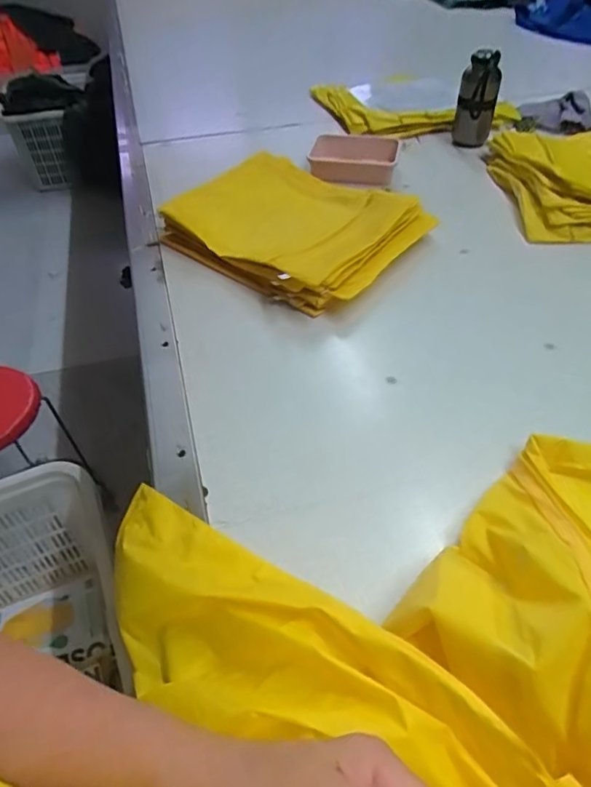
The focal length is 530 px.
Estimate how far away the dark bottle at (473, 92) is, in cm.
112.8
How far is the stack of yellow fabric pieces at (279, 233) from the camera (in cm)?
87.5
